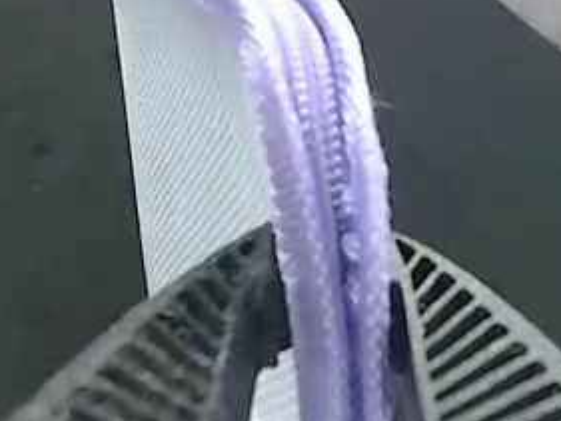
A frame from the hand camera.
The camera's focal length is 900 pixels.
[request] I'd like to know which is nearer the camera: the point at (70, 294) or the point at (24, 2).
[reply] point at (70, 294)
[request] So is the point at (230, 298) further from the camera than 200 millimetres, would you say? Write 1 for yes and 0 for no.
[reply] 0
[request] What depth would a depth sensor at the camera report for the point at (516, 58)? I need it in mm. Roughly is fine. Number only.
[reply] 567
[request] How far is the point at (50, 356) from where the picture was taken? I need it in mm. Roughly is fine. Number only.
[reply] 382
